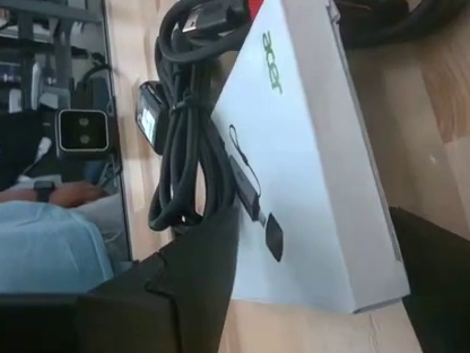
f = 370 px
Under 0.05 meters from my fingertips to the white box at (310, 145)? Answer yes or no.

Yes.

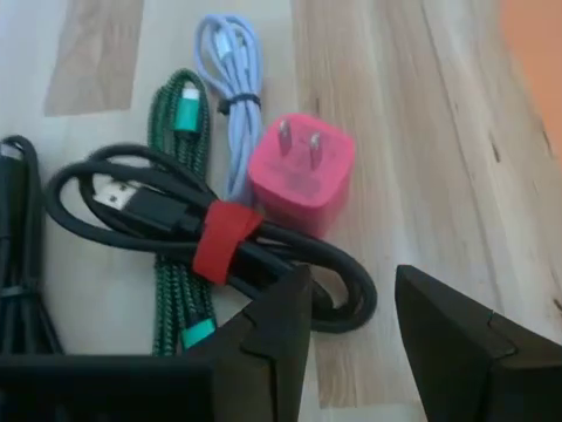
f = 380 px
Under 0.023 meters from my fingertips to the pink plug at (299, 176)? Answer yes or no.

No.

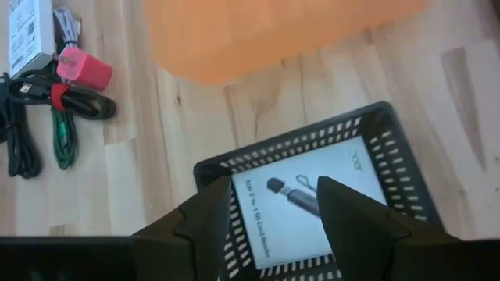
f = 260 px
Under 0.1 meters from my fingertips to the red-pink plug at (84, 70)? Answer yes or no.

No.

